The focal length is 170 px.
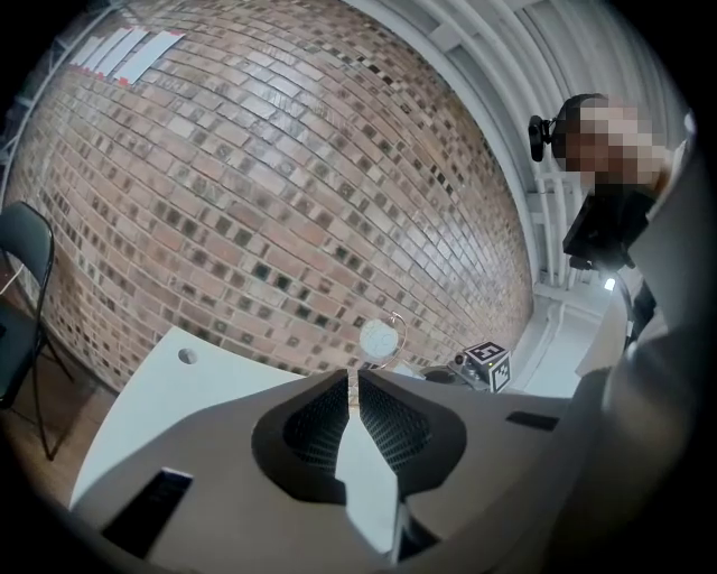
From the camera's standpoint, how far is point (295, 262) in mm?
520

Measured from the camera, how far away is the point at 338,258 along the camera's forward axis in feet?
1.869

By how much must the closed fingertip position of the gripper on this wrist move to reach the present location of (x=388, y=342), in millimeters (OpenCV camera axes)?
(107, 152, 447)

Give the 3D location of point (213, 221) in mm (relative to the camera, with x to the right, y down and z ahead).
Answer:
(-412, -180, 392)

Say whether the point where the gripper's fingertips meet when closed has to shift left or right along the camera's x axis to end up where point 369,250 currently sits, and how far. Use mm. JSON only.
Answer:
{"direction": "right", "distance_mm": 44}

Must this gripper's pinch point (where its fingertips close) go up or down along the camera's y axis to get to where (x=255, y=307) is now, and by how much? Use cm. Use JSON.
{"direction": "down", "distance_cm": 2.8}

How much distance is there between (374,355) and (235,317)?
48.7cm

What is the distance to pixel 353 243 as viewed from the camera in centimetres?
57.6

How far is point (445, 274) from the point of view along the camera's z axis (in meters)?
0.801

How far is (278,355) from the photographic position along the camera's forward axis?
1.900ft

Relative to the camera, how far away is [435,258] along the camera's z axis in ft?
2.439

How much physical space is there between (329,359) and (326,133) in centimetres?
83.6

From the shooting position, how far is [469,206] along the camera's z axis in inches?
30.07

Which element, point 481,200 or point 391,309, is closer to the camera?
point 391,309

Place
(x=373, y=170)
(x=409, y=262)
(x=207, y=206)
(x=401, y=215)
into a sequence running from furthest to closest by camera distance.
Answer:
(x=409, y=262) → (x=401, y=215) → (x=373, y=170) → (x=207, y=206)

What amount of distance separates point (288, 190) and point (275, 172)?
2.72 inches

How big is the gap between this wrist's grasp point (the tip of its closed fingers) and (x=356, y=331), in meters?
0.588

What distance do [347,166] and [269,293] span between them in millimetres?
489

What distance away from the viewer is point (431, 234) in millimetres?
701

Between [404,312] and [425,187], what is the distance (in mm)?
555

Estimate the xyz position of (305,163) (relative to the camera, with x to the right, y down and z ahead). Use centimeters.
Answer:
(-15.2, -36.8, 44.5)

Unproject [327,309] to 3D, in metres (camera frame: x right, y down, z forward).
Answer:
(-0.099, 0.098, 0.606)

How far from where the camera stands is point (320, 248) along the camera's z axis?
1.763 ft

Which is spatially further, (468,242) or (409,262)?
(468,242)

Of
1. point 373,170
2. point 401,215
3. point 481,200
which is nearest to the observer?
point 373,170

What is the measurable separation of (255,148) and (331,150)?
232 millimetres

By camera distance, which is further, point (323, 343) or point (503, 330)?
point (503, 330)
